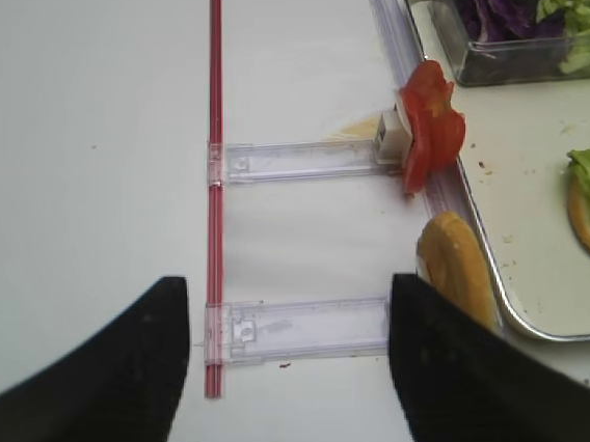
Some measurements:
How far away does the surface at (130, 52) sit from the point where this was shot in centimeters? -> 36.1 centimetres
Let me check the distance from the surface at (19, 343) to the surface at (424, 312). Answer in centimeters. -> 23.5 centimetres
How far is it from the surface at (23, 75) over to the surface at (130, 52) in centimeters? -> 7.3 centimetres
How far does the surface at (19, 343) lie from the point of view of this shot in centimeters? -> 26.1 centimetres
